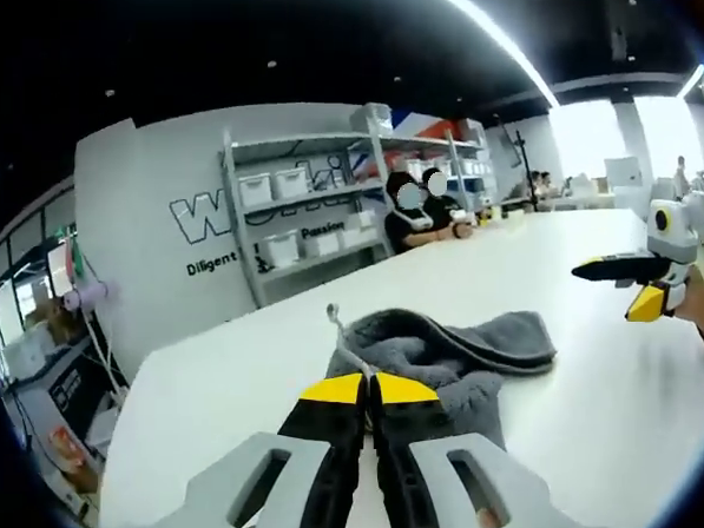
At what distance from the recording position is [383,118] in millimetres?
2502

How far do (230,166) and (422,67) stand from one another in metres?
2.639

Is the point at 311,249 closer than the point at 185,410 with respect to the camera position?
No

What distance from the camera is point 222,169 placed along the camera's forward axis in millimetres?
2158

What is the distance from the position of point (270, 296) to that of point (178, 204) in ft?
4.317

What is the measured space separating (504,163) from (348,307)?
524.4cm

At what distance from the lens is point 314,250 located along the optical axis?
2.303 meters

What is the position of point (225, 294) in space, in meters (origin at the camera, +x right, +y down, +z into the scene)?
(-1.251, 0.294, 2.242)

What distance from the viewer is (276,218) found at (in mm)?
2507

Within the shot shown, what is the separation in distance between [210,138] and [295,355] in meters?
2.554

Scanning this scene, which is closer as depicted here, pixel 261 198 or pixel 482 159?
pixel 261 198

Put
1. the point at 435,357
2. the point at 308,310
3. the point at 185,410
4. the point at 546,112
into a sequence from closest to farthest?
the point at 435,357, the point at 185,410, the point at 308,310, the point at 546,112

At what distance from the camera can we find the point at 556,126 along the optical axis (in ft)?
10.880

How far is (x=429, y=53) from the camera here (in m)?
2.083

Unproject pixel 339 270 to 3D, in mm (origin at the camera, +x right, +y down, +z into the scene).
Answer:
(-145, 72, 2784)

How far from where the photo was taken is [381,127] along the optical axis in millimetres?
2501

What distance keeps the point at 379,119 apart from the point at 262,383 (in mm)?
2814

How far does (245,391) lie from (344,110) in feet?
11.307

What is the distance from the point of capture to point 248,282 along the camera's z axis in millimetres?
2359

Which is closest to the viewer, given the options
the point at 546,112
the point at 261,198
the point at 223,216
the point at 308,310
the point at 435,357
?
the point at 435,357

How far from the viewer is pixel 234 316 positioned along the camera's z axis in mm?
2284

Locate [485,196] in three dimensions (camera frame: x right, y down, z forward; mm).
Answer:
(2265, -1169, 3736)

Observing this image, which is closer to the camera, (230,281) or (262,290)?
(262,290)
